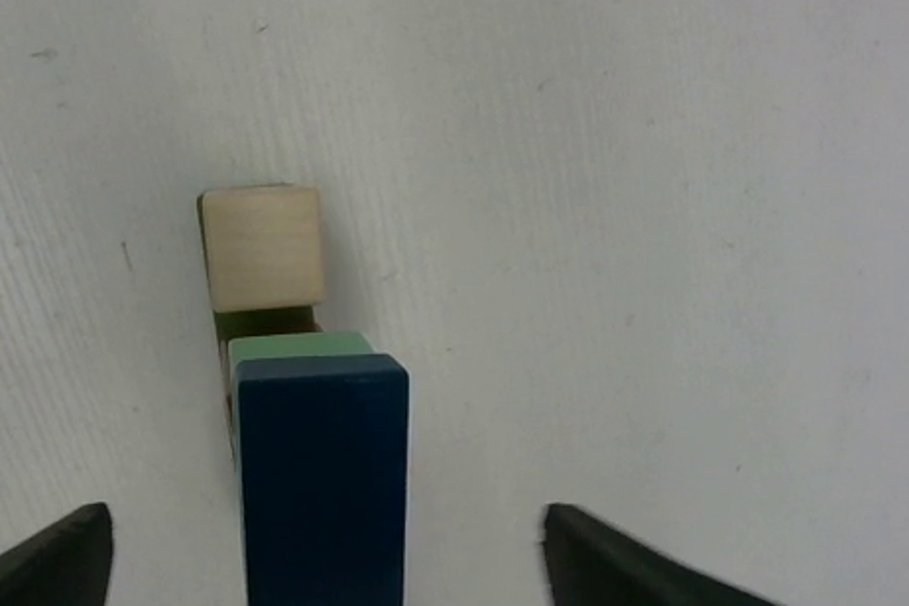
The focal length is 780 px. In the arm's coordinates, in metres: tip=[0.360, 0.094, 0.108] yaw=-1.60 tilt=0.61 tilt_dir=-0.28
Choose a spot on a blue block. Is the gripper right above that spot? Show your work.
Blue block: at (323, 420)
Where the gripper would land: (335, 500)
Gap right in the picture ≈ -0.002 m
Gap up in the picture ≈ 0.017 m
Picture right, in the arm's axes = (cos(yaw), sin(yaw)) = (cos(-1.60), sin(-1.60)) = (-0.029, -1.000)
Picture up, in the arm's axes = (-sin(yaw), cos(yaw)) = (1.000, -0.029)
Move = gap right × picture right + gap up × picture up = -0.002 × (-0.029, -1.000) + 0.017 × (1.000, -0.029) = (0.017, 0.002) m
Target = tip + move = (0.360, 0.094) + (0.017, 0.002) = (0.377, 0.096) m
Length of the move = √(0.017² + 0.002²) = 0.017 m
Lined up (within 0.02 m)? 0.017 < 0.02, so yes
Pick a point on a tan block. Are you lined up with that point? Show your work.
Tan block: at (262, 233)
Where the gripper would land: (335, 500)
Gap right in the picture ≈ -0.008 m
Gap up in the picture ≈ 0.047 m
Picture right, in the arm's axes = (cos(yaw), sin(yaw)) = (cos(-1.60), sin(-1.60)) = (-0.029, -1.000)
Picture up, in the arm's axes = (-sin(yaw), cos(yaw)) = (1.000, -0.029)
Move = gap right × picture right + gap up × picture up = -0.008 × (-0.029, -1.000) + 0.047 × (1.000, -0.029) = (0.047, 0.007) m
Target = tip + move = (0.360, 0.094) + (0.047, 0.007) = (0.407, 0.101) m
Length of the move = √(0.047² + 0.007²) = 0.048 m
Lined up (within 0.02 m)? 0.048 ≥ 0.02, so no
